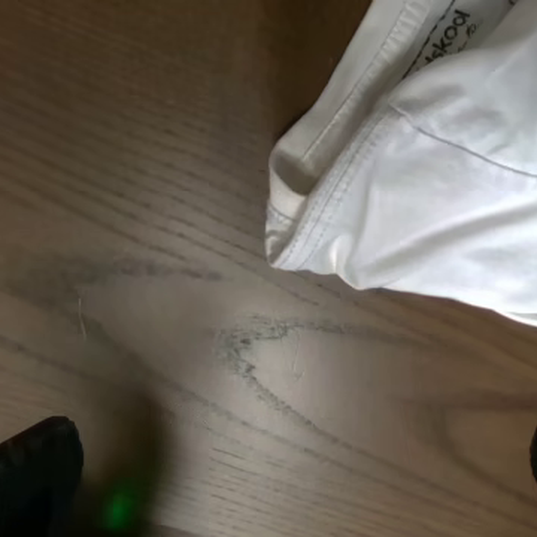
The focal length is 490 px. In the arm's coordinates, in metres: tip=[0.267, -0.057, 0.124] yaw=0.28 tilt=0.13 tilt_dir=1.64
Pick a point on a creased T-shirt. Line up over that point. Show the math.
Creased T-shirt: at (528, 158)
Going straight down, the gripper lands at: (297, 253)
Error right in the picture: about 0.095 m
Error up in the picture: about 0.042 m
Picture right, in the arm's axes = (cos(yaw), sin(yaw)) = (cos(0.28), sin(0.28)) = (0.961, 0.276)
Picture up, in the arm's axes = (-sin(yaw), cos(yaw)) = (-0.276, 0.961)
Move = error right * picture right + error up * picture up = 0.095 * (0.961, 0.276) + 0.042 * (-0.276, 0.961) = (0.080, 0.067) m
Target = tip + move = (0.267, -0.057) + (0.080, 0.067) = (0.347, 0.010) m
Length of the move = sqrt(0.080^2 + 0.067^2) = 0.104 m
Already lined up (within 0.02 m)? 0.104 >= 0.02, so no
